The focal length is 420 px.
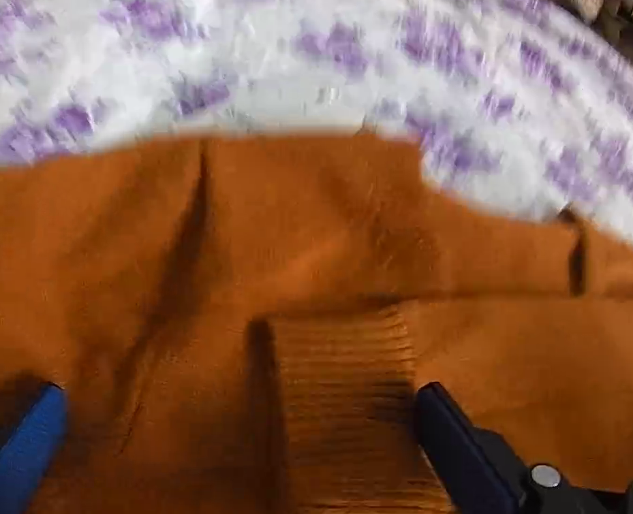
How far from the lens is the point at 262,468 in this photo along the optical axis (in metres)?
0.097

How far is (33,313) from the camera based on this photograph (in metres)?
0.095

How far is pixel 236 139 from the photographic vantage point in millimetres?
141

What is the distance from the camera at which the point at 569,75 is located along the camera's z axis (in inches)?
10.62

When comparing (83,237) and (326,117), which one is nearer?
(83,237)

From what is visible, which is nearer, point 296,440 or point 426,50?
point 296,440

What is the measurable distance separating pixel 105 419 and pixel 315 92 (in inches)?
6.67

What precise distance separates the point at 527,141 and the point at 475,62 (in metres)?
0.065

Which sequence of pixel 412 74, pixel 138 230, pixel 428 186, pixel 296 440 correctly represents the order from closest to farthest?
pixel 296 440, pixel 138 230, pixel 428 186, pixel 412 74

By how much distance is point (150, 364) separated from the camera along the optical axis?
0.100m

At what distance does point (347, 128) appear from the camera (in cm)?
18.8

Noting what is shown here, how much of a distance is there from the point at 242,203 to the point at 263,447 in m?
0.074

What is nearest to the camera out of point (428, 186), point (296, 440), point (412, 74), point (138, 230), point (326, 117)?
point (296, 440)

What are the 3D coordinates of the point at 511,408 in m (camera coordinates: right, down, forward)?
(0.070, 0.050, 0.128)

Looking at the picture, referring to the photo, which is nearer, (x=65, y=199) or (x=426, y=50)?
(x=65, y=199)

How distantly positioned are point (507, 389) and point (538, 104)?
0.211m

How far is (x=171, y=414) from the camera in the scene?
0.315 ft

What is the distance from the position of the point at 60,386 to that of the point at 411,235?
4.78 inches

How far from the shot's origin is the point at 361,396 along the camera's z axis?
0.111 m

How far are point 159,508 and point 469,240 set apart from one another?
0.139 meters

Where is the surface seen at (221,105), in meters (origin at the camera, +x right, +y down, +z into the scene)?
(-0.040, -0.067, 0.173)

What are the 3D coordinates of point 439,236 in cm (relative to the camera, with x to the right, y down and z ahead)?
(4.5, -0.8, 14.9)

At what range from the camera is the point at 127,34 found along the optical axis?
172 millimetres
